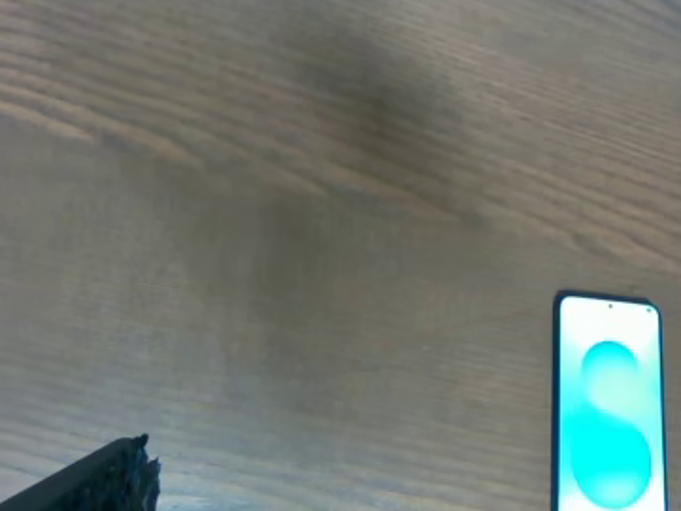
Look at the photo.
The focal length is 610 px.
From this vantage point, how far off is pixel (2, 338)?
About 13.3 inches.
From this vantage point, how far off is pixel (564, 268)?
About 15.4 inches.
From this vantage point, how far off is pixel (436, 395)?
About 14.1 inches.
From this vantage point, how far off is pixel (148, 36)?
About 15.4 inches.
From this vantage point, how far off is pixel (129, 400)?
About 13.3 inches.
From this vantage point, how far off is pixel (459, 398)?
About 14.2 inches.
